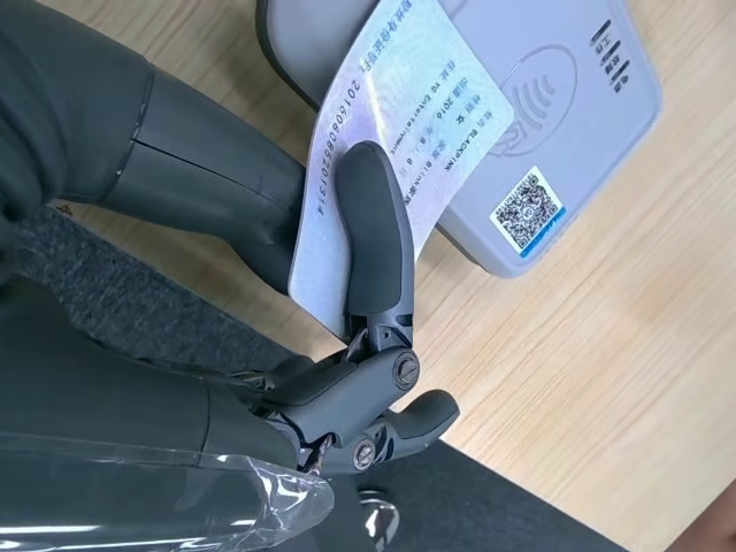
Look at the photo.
(1) Which is at a greater distance from the camera, the point at <396, 100> or the card reader at <572, 139>?
Solution: The farther one is the card reader at <572, 139>.
(2) What's the as-the-crow-flies distance from the point at <544, 239> to the card reader at <572, 139>? [cm] No need to be exact.
Solution: Straight line: 3 centimeters.
(3) Which is farther away in this picture, the point at <390, 55> or the point at <597, 453>?
Solution: The point at <597, 453> is further away.
(4) i need the depth for the point at <452, 297>
[cm] No need to be exact.
Solution: Maybe 21 centimeters.
(5) Estimate the distance from the camera to the point at <511, 211>. [cm] No need to be exact.
Solution: The point at <511, 211> sits about 16 centimeters away.
(6) Is distance camera to the point at <514, 336> smaller than 30 centimeters?
Solution: yes
